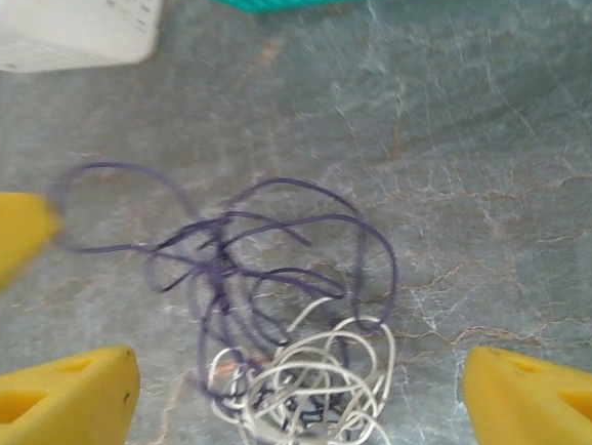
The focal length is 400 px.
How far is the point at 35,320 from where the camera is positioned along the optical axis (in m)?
0.327

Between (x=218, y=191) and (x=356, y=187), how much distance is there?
0.287 ft

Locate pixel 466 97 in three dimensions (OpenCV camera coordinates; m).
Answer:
(0.072, -0.053, 0.167)

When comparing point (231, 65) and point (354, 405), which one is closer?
point (354, 405)

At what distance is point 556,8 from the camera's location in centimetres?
15.2

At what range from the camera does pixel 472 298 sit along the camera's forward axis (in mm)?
158

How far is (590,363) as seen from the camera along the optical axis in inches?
5.37

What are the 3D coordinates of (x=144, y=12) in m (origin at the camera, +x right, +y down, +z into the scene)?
(-0.100, -0.138, 0.260)

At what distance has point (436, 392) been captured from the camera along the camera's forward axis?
0.162m

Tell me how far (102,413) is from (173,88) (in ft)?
0.756

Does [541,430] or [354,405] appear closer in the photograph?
[541,430]

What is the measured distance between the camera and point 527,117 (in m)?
0.154

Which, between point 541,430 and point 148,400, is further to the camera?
point 148,400

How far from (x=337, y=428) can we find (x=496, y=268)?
99 millimetres

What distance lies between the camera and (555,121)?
149 mm

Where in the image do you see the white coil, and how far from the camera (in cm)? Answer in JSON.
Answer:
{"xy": [310, 387], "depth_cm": 18.5}

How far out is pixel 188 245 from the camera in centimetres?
24.4

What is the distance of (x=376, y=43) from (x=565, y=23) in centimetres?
7.8
